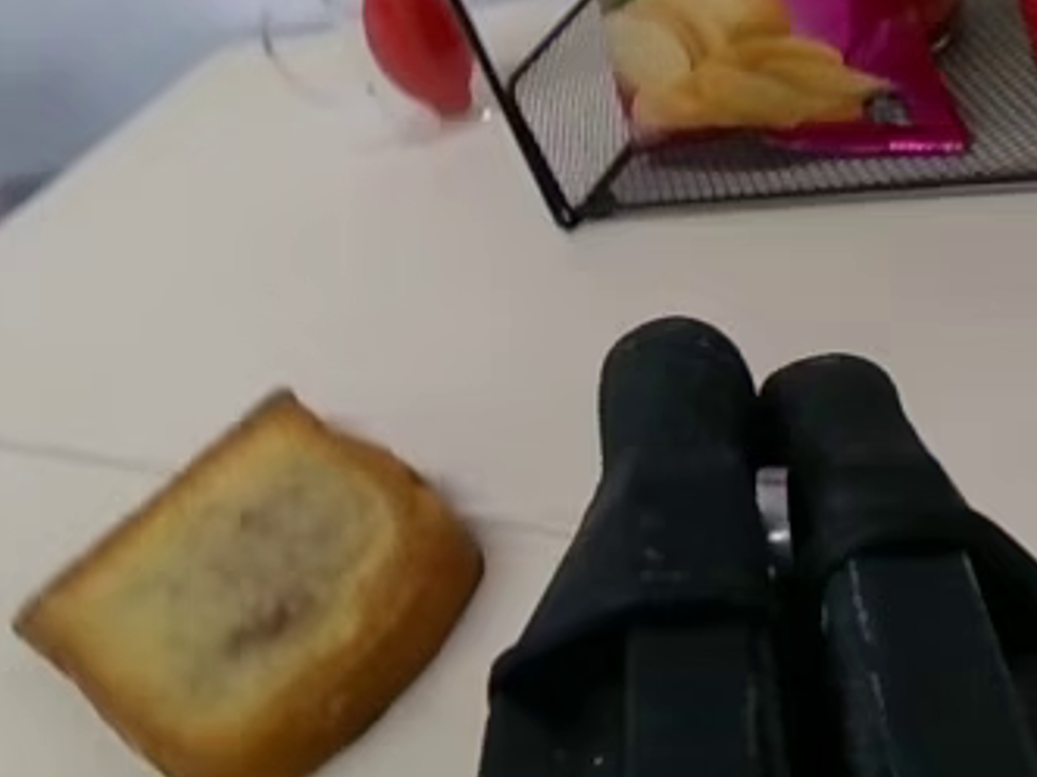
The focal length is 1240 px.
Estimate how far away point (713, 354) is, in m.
0.096
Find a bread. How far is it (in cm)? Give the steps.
Pixel: (282, 588)
Edge pixels: (125, 737), (399, 463)
Size in the image = sqrt((399 - 125)**2 + (737 - 463)**2) = 387 px
True size ~ 10.3 cm
Distance = focal length * true size / size in the image = 1240 * 10.3 / 387 = 33.0 cm
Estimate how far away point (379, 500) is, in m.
0.358
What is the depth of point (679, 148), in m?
0.488
